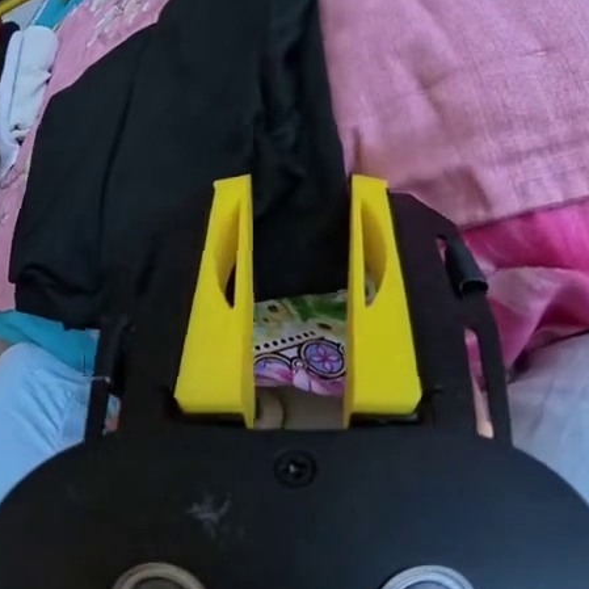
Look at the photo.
Tell me how far into the scene the spot at pixel [328, 277] sits, measured from the camera. Use millimeters. Roughly is fine. Number only. Answer: 169
Could you check if the spot at pixel [144, 54] is closer to the camera than 500 mm? True or false? Answer: True
At what distance from the camera does the spot at pixel [28, 294] appear, in millimeters? Roughly is fine. Number only. Answer: 385
